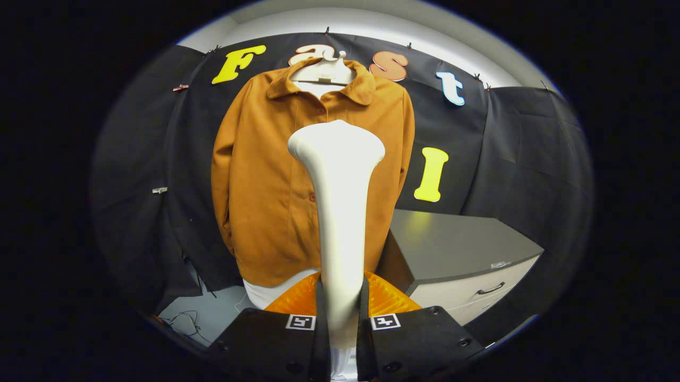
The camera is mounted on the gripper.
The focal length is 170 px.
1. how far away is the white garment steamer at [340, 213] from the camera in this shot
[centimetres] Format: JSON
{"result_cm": 11.0}
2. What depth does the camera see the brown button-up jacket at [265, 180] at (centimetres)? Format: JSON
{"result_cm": 31.3}
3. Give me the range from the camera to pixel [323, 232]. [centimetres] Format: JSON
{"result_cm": 11.3}
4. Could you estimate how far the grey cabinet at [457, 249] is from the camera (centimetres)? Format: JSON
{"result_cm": 25.5}
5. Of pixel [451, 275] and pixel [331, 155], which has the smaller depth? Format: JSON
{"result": "pixel [331, 155]"}
